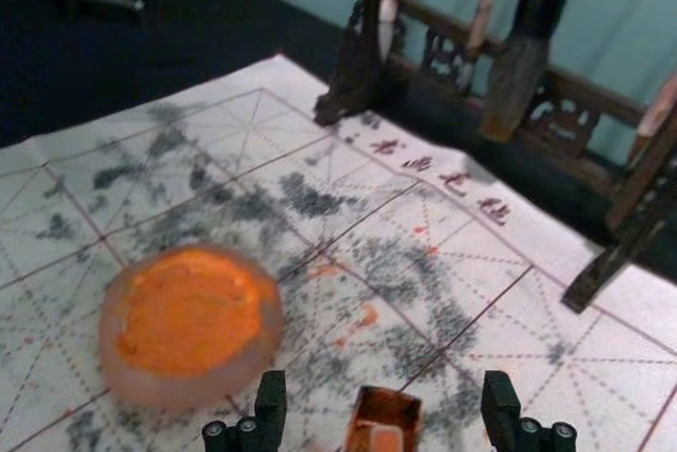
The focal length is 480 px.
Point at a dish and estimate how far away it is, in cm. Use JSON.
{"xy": [160, 396], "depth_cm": 22.0}
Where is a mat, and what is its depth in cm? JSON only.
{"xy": [585, 361], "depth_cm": 26.2}
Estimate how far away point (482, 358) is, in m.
0.260
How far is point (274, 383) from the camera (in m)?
0.153
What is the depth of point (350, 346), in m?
0.257
